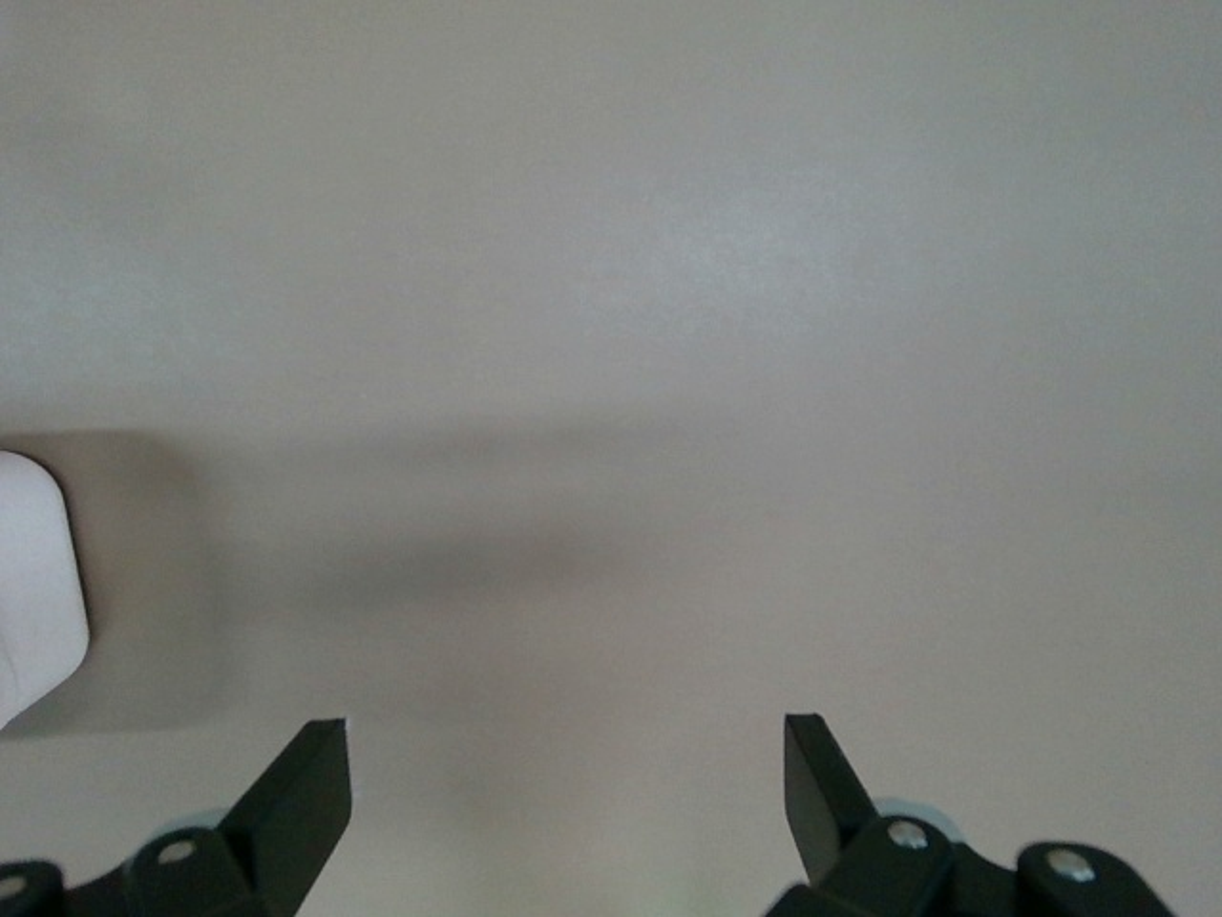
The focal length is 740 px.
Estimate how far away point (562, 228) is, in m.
0.54
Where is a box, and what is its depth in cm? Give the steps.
Position in the image: (33, 585)
Edge pixels: (44, 469), (44, 696)
Apparent size = 696 - 469 = 227 px
Physical size ~ 17.2 cm
Distance = focal length * physical size / apparent size = 740 * 17.2 / 227 = 56.1 cm
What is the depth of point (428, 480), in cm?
58.1
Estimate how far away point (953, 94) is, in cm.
52.1
